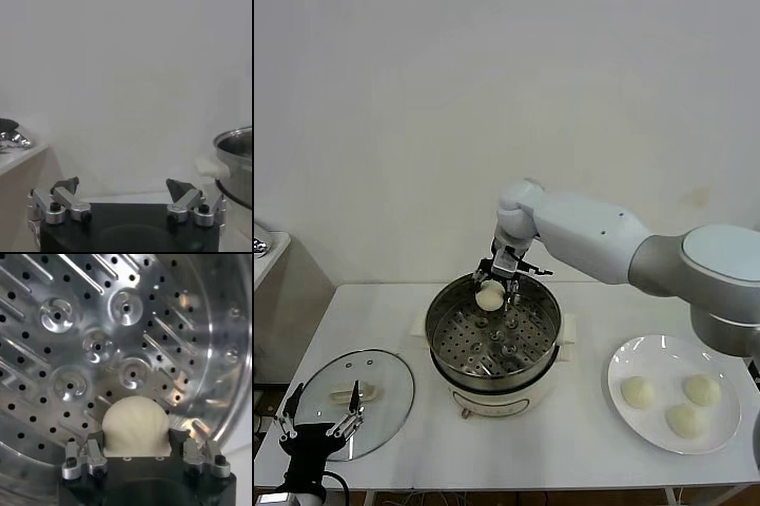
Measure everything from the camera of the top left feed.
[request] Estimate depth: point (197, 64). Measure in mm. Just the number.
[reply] 661
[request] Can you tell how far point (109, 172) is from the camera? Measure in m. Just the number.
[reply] 0.748
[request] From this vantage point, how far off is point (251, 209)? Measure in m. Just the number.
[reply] 0.318
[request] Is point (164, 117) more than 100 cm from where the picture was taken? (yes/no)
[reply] No
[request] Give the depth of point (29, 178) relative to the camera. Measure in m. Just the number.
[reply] 0.789
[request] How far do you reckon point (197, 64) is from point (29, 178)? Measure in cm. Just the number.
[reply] 67.5
